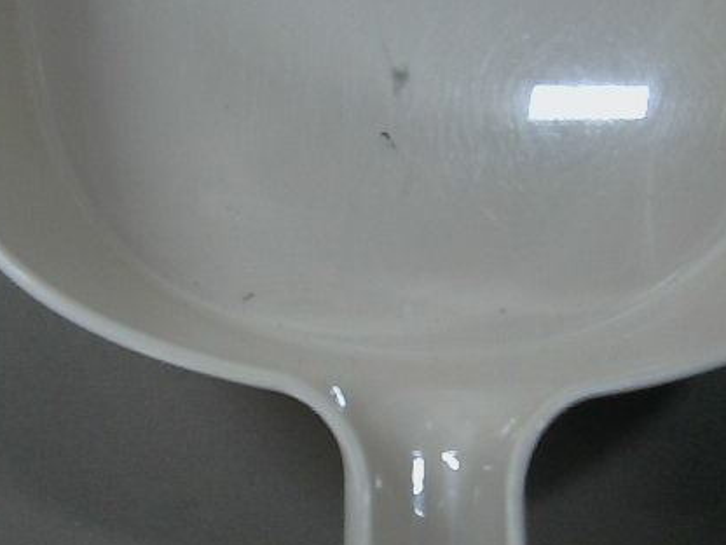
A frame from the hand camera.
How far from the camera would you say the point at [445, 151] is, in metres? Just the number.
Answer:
0.207
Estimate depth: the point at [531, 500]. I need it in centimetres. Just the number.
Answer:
19.9
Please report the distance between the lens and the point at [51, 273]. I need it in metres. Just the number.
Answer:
0.164
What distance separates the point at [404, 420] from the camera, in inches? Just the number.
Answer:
5.8
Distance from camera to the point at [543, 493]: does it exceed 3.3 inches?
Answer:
yes
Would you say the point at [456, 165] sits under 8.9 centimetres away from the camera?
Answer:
no
